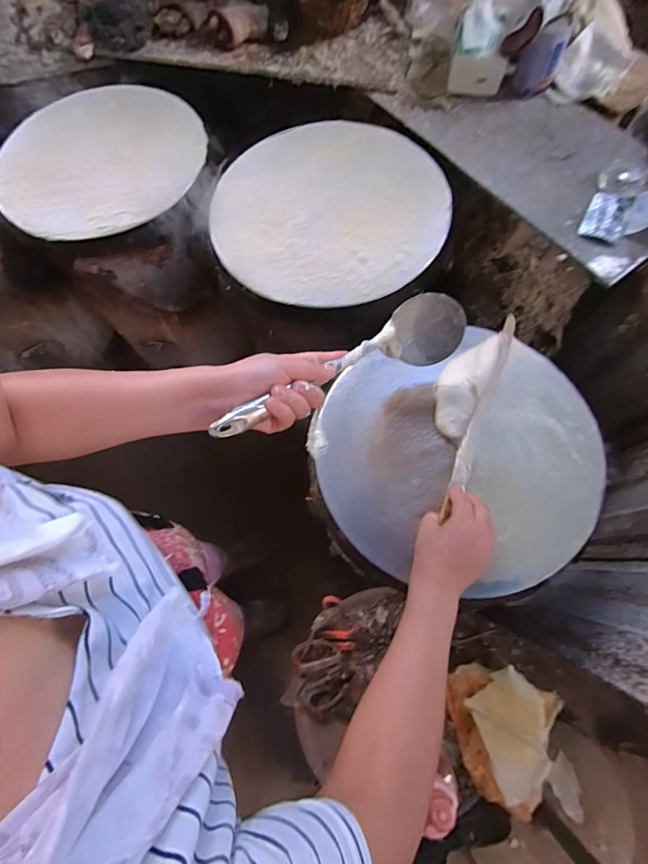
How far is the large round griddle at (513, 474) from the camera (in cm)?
53.2
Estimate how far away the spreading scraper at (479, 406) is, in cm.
53.0
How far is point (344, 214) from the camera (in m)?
0.631
